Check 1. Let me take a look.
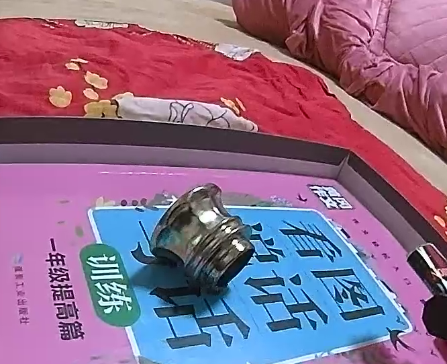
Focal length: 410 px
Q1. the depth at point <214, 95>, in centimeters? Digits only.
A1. 43.2

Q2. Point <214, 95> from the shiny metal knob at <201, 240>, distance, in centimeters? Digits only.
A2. 29.3

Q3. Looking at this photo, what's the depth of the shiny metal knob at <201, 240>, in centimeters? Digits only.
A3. 16.3

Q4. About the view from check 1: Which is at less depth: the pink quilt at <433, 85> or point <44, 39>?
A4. point <44, 39>

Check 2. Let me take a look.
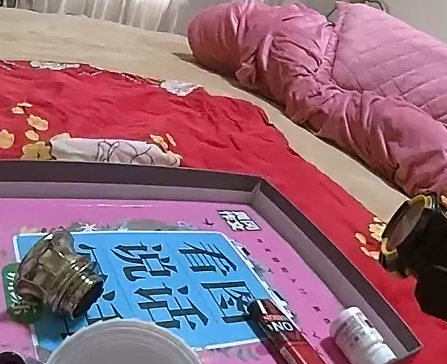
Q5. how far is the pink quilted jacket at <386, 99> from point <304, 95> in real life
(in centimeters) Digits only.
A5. 18.6

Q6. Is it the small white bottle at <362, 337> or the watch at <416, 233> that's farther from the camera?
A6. small white bottle

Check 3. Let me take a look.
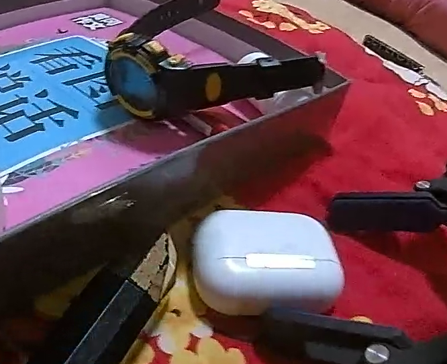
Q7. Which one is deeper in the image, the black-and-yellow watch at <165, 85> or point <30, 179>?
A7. black-and-yellow watch at <165, 85>

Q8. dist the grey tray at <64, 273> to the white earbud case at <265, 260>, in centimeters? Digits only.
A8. 6.8

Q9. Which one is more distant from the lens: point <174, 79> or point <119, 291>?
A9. point <174, 79>

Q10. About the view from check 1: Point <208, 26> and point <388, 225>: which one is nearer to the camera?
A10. point <388, 225>

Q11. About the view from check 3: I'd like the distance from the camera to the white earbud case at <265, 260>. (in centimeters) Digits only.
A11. 14.0

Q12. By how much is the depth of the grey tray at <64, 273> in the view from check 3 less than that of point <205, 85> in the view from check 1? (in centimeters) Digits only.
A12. 35.8

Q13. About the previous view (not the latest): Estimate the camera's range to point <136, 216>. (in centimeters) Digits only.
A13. 31.8

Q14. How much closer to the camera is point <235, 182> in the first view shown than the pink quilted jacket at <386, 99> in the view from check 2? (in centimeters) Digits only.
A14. 55.5

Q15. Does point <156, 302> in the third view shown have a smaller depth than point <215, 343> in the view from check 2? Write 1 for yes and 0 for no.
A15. 1

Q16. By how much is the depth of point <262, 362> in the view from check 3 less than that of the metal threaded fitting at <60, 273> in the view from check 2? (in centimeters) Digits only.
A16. 5.4

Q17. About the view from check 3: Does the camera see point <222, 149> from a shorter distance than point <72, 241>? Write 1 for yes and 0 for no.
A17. 0

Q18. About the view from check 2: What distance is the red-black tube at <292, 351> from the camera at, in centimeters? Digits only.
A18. 22.3

